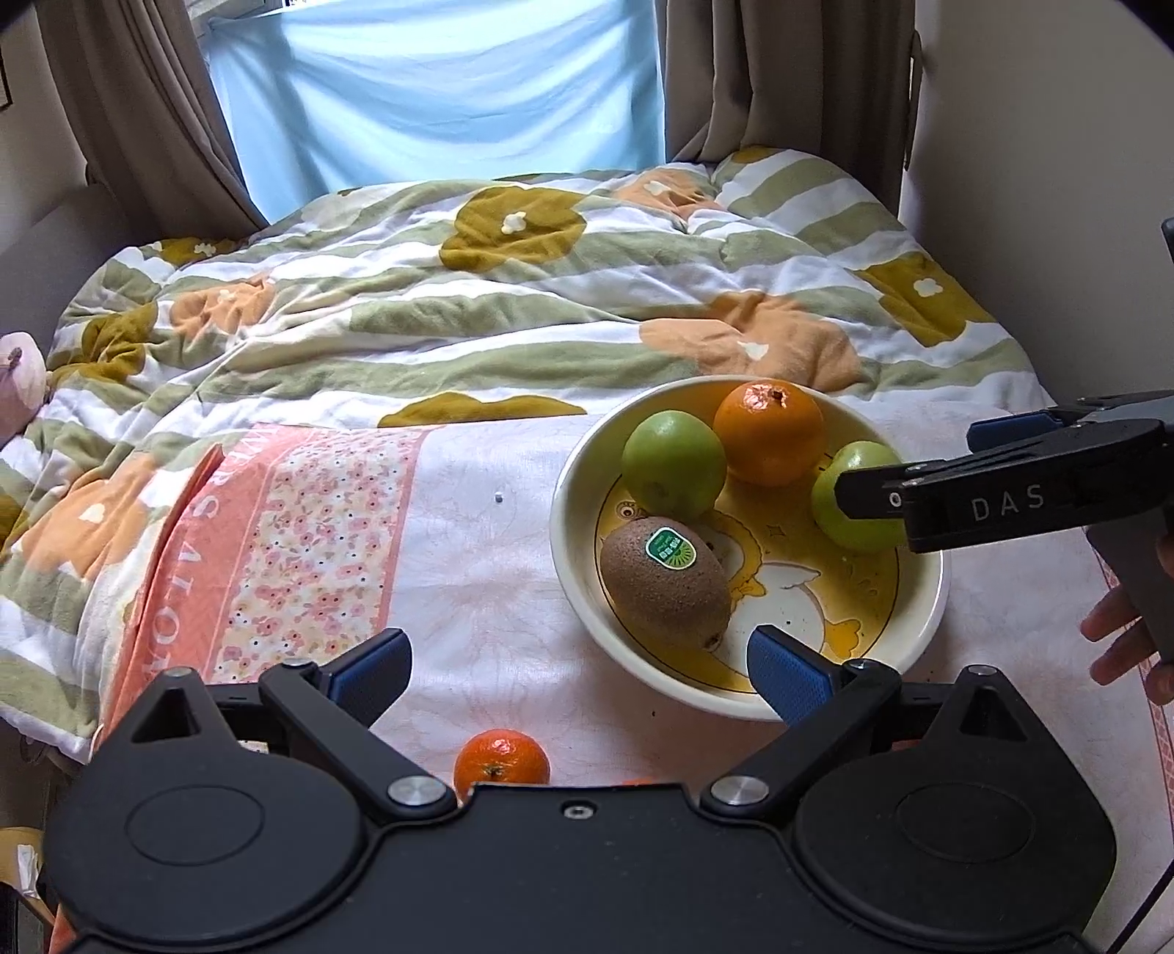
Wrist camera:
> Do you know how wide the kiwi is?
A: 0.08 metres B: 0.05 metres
B
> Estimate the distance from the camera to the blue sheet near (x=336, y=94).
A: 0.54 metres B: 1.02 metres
B
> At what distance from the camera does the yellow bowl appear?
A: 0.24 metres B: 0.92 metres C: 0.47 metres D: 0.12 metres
A
